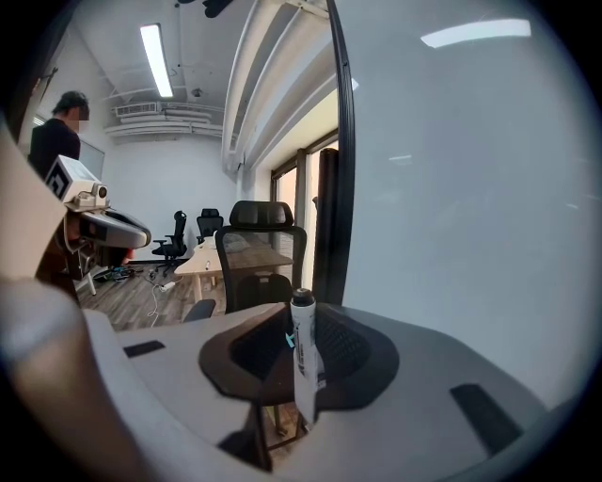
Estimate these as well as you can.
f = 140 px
[INFO] white marker pixel: <303, 348>
[INFO] lens-to-point <222, 255> distance: 72.6 centimeters
[INFO] Distance (point <201, 236>, point <297, 142>): 224.6 centimeters
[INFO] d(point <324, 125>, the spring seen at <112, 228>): can't see any spring
